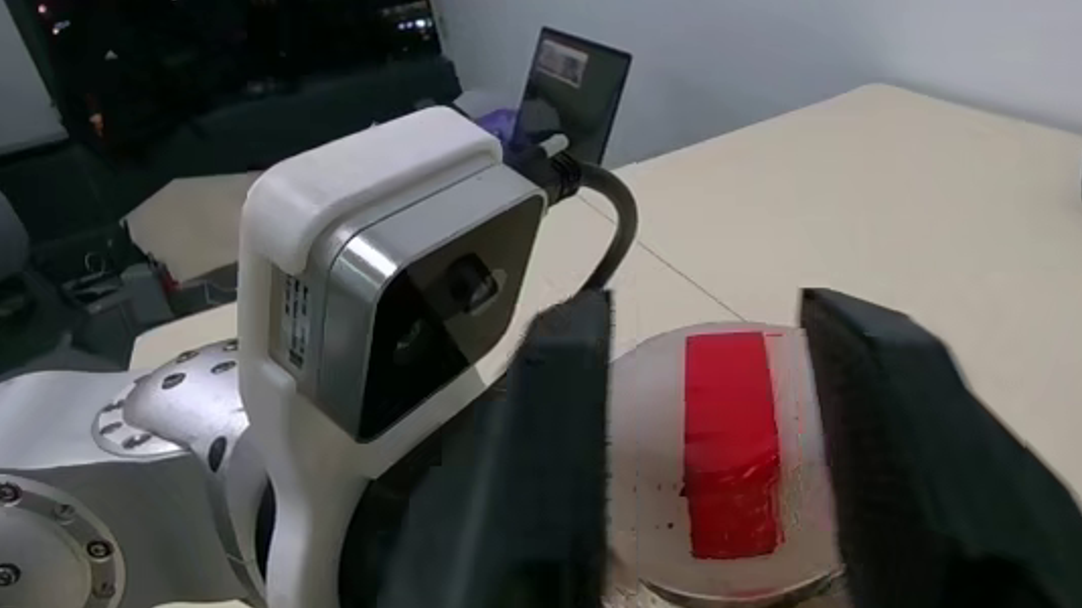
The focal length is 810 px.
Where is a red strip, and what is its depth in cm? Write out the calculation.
Pixel: (732, 440)
Edge pixels: (728, 335), (733, 558)
Span in the image = √((733 − 728)² + (558 − 335)²) = 223 px
Actual span ≈ 3.3 cm
Depth = focal length × actual span / span in the image = 810 × 3.3 / 223 = 12.0 cm
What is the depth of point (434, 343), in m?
0.138
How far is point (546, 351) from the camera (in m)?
0.076
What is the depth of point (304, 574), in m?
0.152
